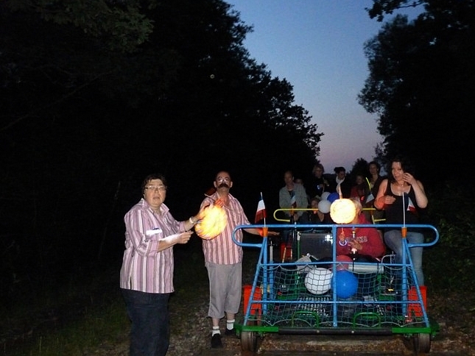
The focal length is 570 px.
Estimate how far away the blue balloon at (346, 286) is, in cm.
627.7
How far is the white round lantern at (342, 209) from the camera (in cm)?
637.1
